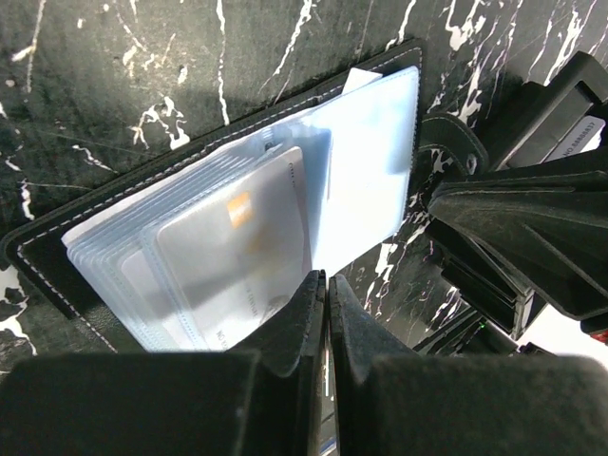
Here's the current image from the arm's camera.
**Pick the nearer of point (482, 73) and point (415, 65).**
point (415, 65)

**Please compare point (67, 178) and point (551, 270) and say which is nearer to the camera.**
point (67, 178)

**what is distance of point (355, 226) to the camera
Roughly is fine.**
about 19 cm

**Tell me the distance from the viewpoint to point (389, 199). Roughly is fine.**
about 20 cm

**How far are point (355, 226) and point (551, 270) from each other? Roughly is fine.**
about 9 cm

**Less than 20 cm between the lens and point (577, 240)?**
yes

